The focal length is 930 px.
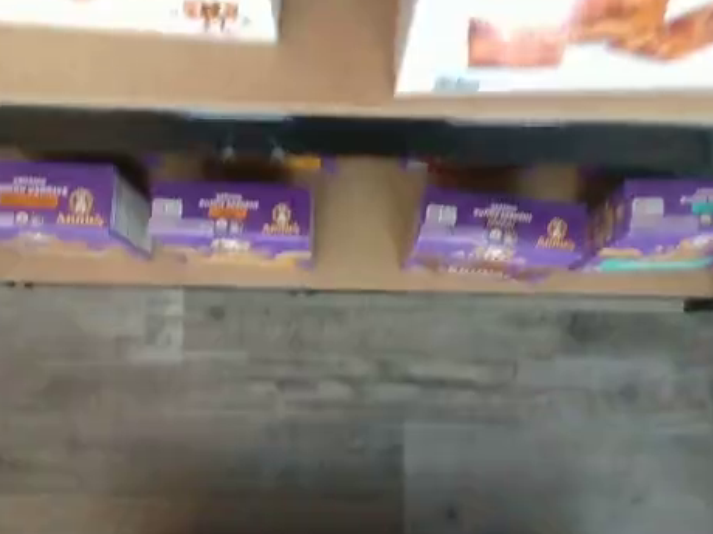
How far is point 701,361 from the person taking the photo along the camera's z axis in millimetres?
1039

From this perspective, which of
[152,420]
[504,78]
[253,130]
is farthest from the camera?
[152,420]

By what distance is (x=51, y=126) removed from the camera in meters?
0.357

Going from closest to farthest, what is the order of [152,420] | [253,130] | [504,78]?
[504,78], [253,130], [152,420]

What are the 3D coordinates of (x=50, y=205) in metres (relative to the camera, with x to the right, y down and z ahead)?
(-0.255, -0.052, 0.772)

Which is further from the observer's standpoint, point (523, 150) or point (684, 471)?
point (684, 471)

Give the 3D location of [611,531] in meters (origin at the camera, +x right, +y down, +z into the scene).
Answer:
(0.272, 0.282, 1.016)

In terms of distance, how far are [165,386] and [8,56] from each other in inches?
28.87

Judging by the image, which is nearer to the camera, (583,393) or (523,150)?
(523,150)

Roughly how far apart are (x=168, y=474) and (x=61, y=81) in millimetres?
752

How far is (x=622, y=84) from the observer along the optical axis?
316mm

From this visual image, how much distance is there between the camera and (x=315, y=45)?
32.9 cm

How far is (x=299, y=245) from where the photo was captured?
806mm

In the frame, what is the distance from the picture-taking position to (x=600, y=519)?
1017 mm

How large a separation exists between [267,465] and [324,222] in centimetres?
27.2

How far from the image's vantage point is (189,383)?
1025 millimetres

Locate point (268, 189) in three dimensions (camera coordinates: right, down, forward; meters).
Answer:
(-0.073, -0.065, 0.779)

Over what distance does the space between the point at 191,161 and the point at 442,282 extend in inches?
11.40

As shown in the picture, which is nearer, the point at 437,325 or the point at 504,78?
the point at 504,78

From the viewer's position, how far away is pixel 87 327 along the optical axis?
1.030 metres

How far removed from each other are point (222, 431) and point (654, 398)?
0.472 metres

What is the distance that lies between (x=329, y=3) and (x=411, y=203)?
66.3 cm

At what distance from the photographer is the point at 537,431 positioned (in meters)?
1.027
